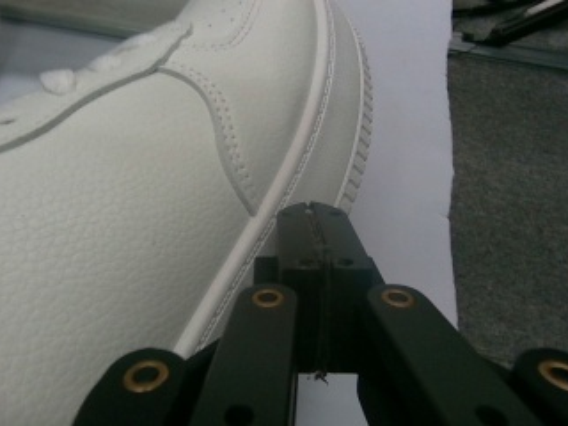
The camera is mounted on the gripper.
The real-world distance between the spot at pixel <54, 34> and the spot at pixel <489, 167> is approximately ninety-seven centimetres.
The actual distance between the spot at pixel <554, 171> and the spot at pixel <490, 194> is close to nineteen centimetres.
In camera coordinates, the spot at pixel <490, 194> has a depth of ninety-three centimetres.
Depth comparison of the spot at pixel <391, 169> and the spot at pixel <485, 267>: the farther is the spot at pixel <485, 267>.
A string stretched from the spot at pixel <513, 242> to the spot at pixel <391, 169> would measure eighty-one centimetres.
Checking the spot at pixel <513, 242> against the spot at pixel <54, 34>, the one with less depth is the spot at pixel <54, 34>.
